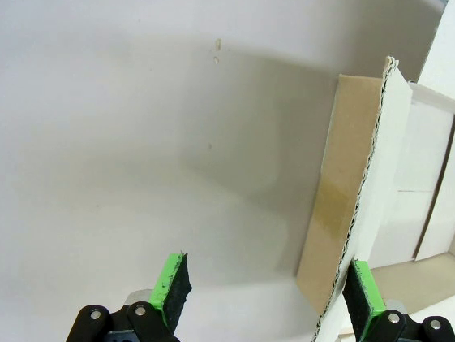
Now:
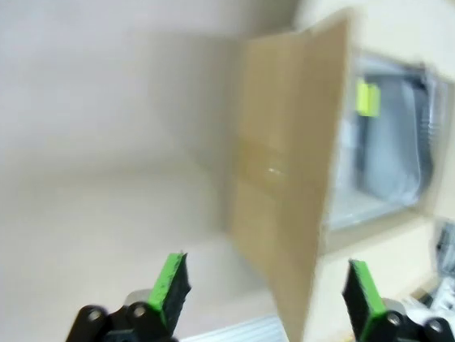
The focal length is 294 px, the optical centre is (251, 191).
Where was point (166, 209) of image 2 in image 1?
[235, 249]
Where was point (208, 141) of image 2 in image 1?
[293, 184]
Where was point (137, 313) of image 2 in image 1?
on the gripper
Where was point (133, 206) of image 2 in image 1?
[200, 242]
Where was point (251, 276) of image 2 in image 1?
[304, 321]
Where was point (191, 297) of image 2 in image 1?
[240, 335]
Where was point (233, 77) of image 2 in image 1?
[331, 117]
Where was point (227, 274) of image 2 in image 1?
[281, 318]
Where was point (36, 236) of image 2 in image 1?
[85, 257]
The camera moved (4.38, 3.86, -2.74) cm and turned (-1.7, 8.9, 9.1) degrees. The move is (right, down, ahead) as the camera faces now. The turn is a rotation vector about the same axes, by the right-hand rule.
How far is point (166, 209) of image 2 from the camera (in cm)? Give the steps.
Match in image 1: (235, 249)
Lens distortion: small
Corrected for the turn = (235, 249) rotated by (1.7, -8.9, -9.1) degrees = (198, 246)
Parallax in y = 246 - 209 = 37 px
Pixels from centre = 246 - 191 = 55 px
Depth = (focal length * move down - pixels from centre * move ahead) / parallax = (294 * 3.86 - 55 * (-2.74)) / 37 = (1134.84 - (-150.7)) / 37 = 1285.54 / 37 = 34.7 cm
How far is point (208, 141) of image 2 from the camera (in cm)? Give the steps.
Match in image 1: (293, 184)
Lens distortion: small
Corrected for the turn = (293, 184) rotated by (1.7, -8.9, -9.1) degrees = (245, 172)
Parallax in x = 245 - 208 = 37 px
Pixels from centre = 245 - 251 = -6 px
Depth = (focal length * move right - pixels from centre * move ahead) / parallax = (294 * 4.38 - (-6) * (-2.74)) / 37 = (1287.72 - 16.44) / 37 = 1271.28 / 37 = 34.4 cm
